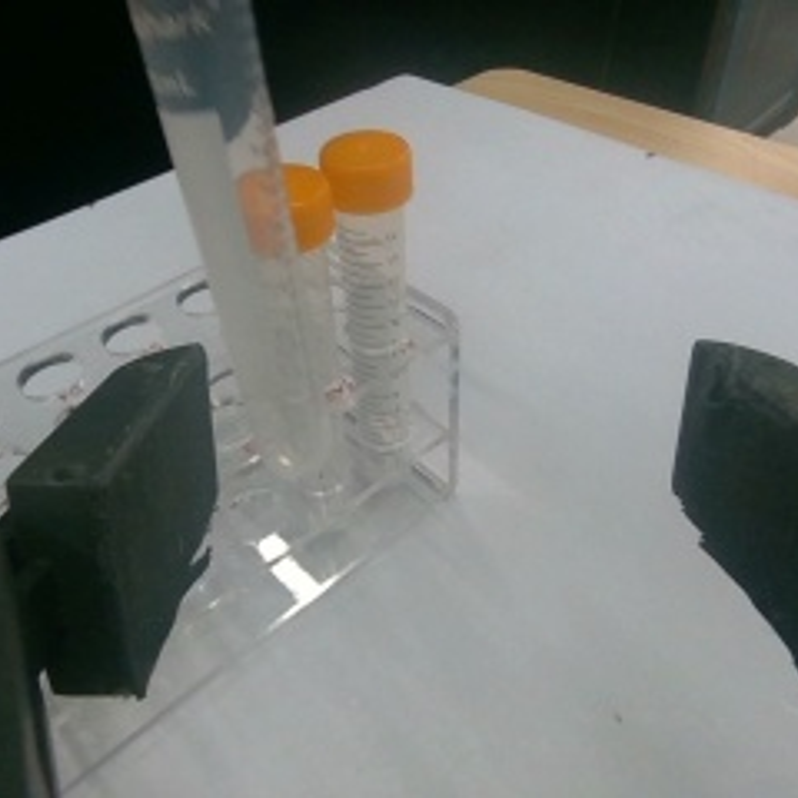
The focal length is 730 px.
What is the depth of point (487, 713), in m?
0.19
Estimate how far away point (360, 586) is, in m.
0.22
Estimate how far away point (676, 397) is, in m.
0.27
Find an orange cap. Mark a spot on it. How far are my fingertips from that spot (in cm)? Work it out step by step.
Where the fingertips would meet: pixel (451, 441), depth: about 11.2 cm
Orange cap: pixel (367, 171), depth: about 15.5 cm
Forward = object depth - fingertip depth = 15.5 - 11.2 = 4.3 cm
Right of the fingertips: about -1.5 cm
Down from the fingertips: about -5.5 cm
Distance = sqrt(forward^2 + right^2 + down^2) = sqrt(4.3^2 + (-1.5)^2 + (-5.5)^2) = 7.1 cm
